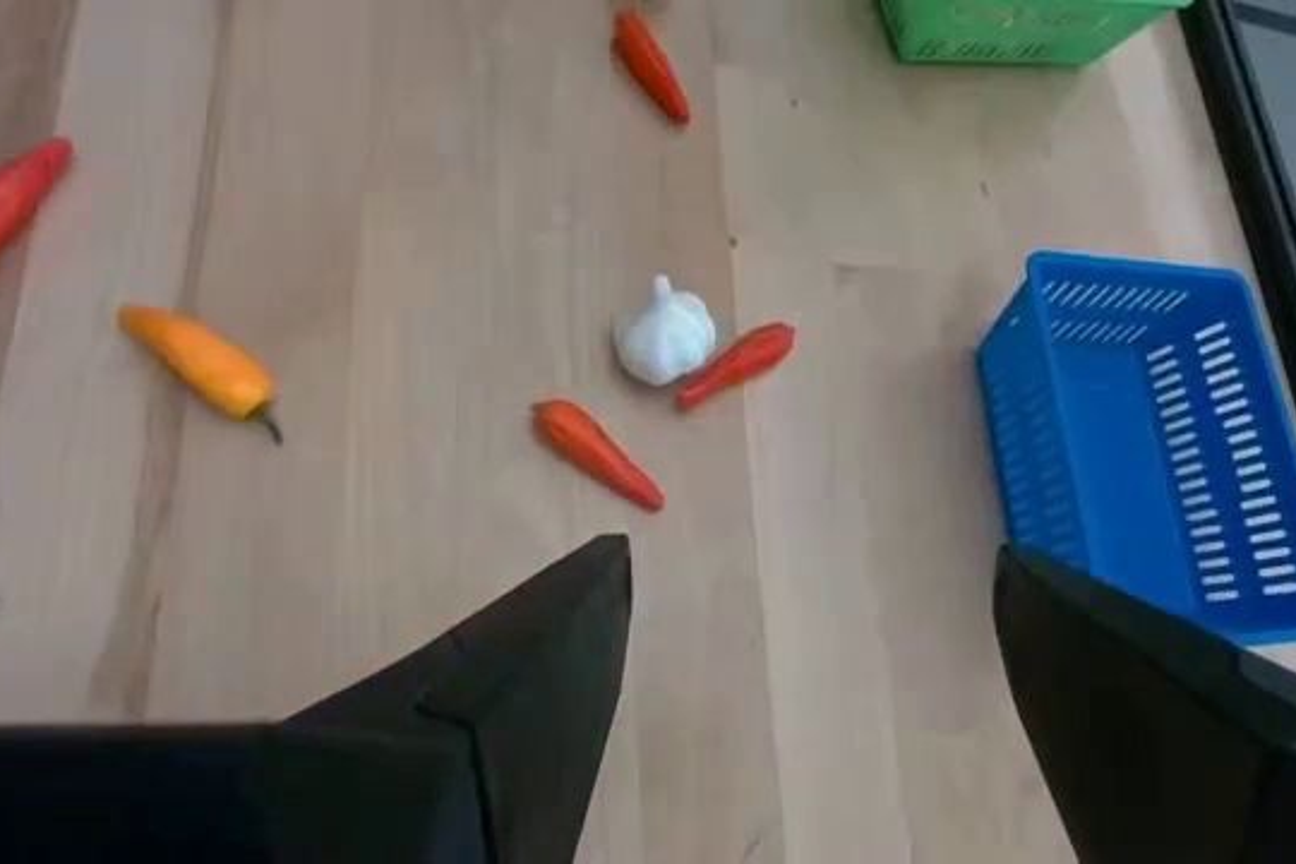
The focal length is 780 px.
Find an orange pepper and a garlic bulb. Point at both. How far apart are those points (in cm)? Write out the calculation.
Orange pepper: at (212, 363), depth ≈ 23.9 cm
Garlic bulb: at (666, 337), depth ≈ 27.5 cm
Difference across the image ≈ 13.7 cm
Depth difference = 27.5 - 23.9 = 3.6 cm
Total distance = √(difference across the image² + depth difference²) = √(13.7² + 3.6²) = 14.2 cm
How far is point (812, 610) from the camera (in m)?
0.287
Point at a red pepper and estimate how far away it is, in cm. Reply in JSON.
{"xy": [762, 346], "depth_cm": 30.2}
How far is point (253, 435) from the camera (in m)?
0.248
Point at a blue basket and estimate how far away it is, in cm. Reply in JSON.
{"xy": [1146, 454], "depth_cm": 35.4}
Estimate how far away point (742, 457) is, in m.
0.297
